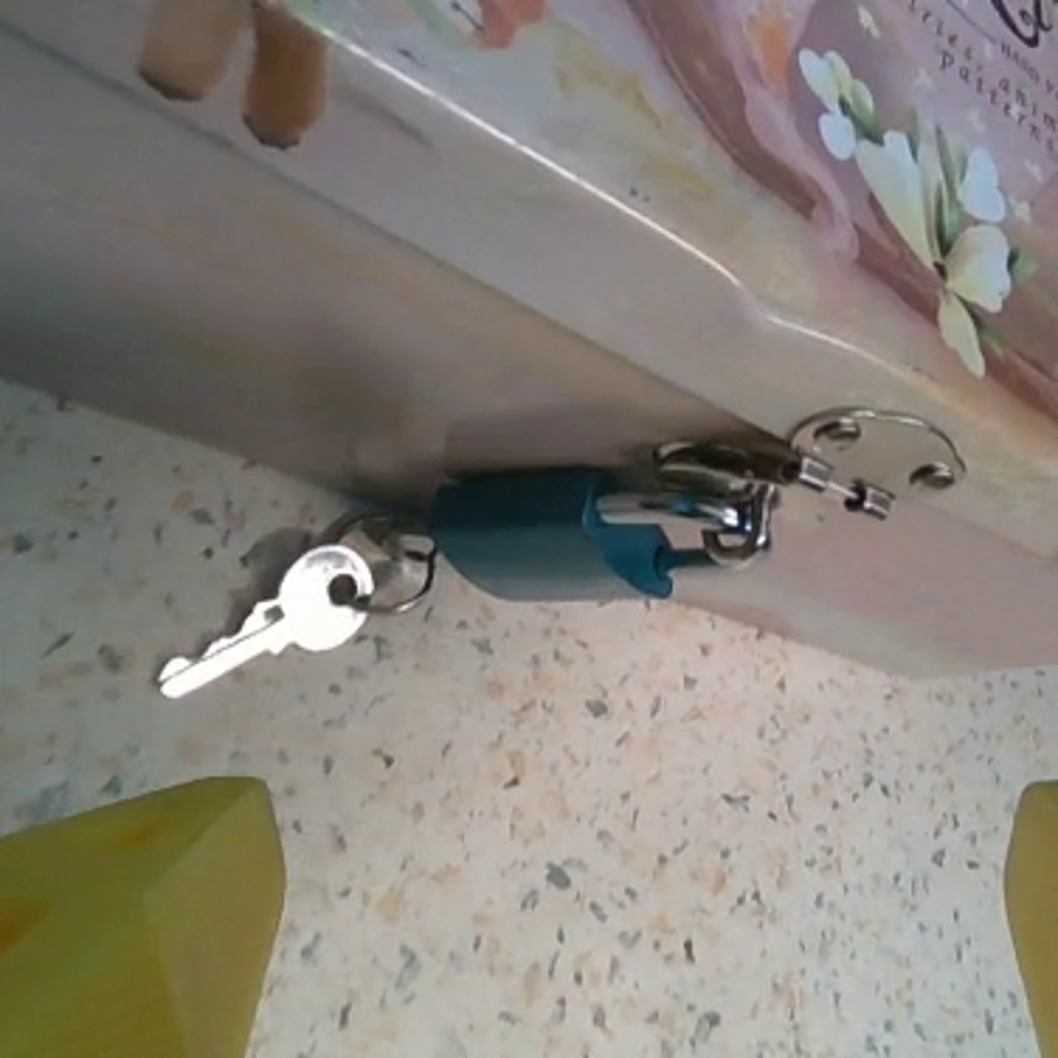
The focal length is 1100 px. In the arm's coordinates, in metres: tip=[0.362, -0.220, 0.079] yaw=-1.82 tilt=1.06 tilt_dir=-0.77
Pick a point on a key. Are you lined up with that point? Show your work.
Key: pixel (277, 626)
Spot straight below the gripper: (293, 849)
Error right in the picture ≈ -0.007 m
Error up in the picture ≈ 0.027 m
Picture right, in the arm's axes = (cos(yaw), sin(yaw)) = (cos(-1.82), sin(-1.82)) = (-0.247, -0.969)
Picture up, in the arm's axes = (-sin(yaw), cos(yaw)) = (0.969, -0.247)
Move = error right × picture right + error up × picture up = -0.007 × (-0.247, -0.969) + 0.027 × (0.969, -0.247) = (0.028, 0.000) m
Goal = tip + move = (0.362, -0.220) + (0.028, 0.000) = (0.390, -0.220) m
Length of the move = √(0.028² + 0.000²) = 0.028 m
Lined up (within 0.02 m)? 0.028 ≥ 0.02, so no
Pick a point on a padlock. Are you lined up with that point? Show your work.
Padlock: pixel (552, 536)
Spot straight below the gripper: (293, 849)
Error right in the picture ≈ 0.011 m
Error up in the picture ≈ 0.036 m
Picture right, in the arm's axes = (cos(yaw), sin(yaw)) = (cos(-1.82), sin(-1.82)) = (-0.247, -0.969)
Picture up, in the arm's axes = (-sin(yaw), cos(yaw)) = (0.969, -0.247)
Move = error right × picture right + error up × picture up = 0.011 × (-0.247, -0.969) + 0.036 × (0.969, -0.247) = (0.032, -0.020) m
Goal = tip + move = (0.362, -0.220) + (0.032, -0.020) = (0.394, -0.240) m
Length of the move = √(0.032² + (-0.020)²) = 0.038 m
Lined up (within 0.02 m)? 0.038 ≥ 0.02, so no
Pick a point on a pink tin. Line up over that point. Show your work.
Pink tin: pixel (853, 102)
Spot straight below the gripper: (293, 849)
Error right in the picture ≈ 0.012 m
Error up in the picture ≈ 0.072 m
Picture right, in the arm's axes = (cos(yaw), sin(yaw)) = (cos(-1.82), sin(-1.82)) = (-0.247, -0.969)
Picture up, in the arm's axes = (-sin(yaw), cos(yaw)) = (0.969, -0.247)
Move = error right × picture right + error up × picture up = 0.012 × (-0.247, -0.969) + 0.072 × (0.969, -0.247) = (0.067, -0.029) m
Goal = tip + move = (0.362, -0.220) + (0.067, -0.029) = (0.429, -0.249) m
Length of the move = √(0.067² + (-0.029)²) = 0.073 m
Already lined up (within 0.02 m)? 0.073 ≥ 0.02, so no
